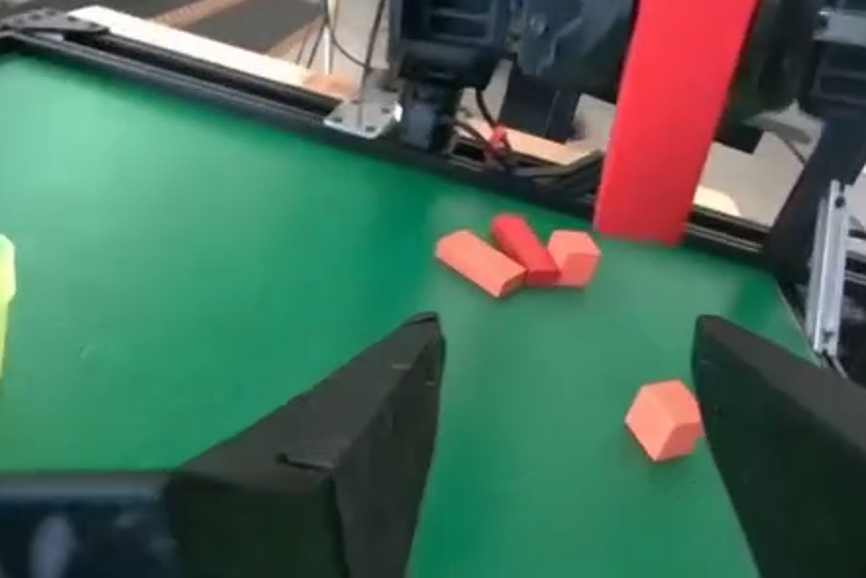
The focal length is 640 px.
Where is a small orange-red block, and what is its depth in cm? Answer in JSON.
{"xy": [666, 421], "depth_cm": 35.0}
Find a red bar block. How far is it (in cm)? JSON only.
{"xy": [517, 242], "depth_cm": 49.0}
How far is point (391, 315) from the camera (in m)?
0.399
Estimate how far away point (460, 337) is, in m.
0.401
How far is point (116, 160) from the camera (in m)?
0.455
